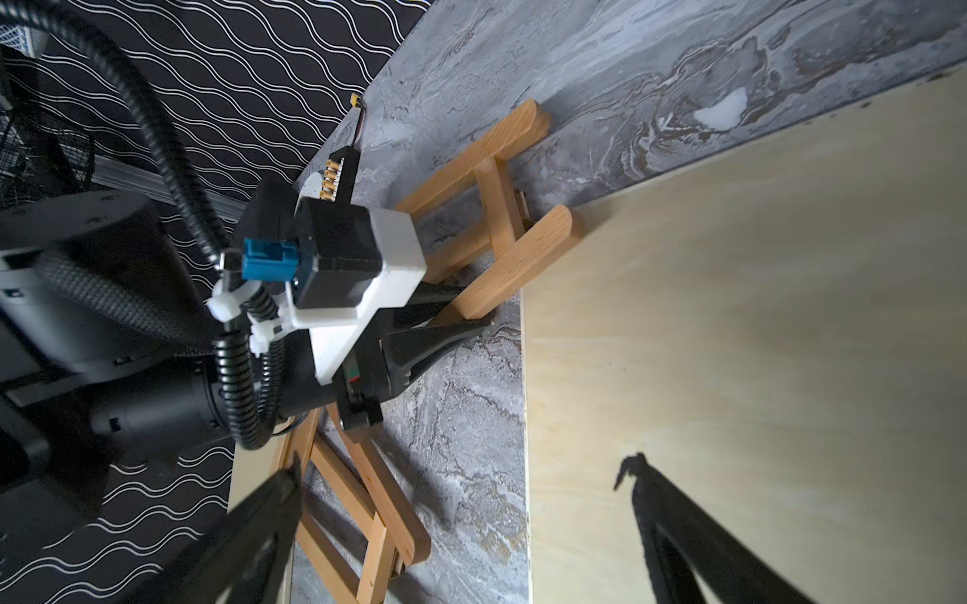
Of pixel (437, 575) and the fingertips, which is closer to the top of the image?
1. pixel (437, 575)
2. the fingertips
2.
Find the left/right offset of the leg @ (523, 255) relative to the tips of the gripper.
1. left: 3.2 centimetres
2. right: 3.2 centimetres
2.
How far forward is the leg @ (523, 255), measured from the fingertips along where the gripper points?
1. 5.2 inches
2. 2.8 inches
1.
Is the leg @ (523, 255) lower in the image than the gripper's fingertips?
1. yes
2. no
2.
